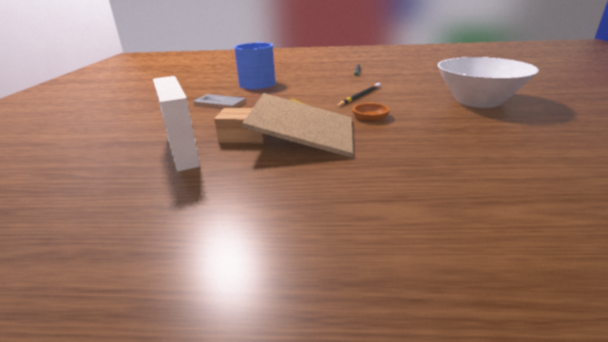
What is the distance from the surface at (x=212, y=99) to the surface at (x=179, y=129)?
10.5 in
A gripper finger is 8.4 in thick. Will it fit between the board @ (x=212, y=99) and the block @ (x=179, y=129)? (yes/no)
No
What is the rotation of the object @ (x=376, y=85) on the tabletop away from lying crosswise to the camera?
52°
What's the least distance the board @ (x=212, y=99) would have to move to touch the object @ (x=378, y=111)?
7.8 in
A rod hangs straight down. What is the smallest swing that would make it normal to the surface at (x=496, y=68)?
58°
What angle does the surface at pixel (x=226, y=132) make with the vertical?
0°
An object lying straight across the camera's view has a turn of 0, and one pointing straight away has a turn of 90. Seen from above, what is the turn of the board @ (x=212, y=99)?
23°
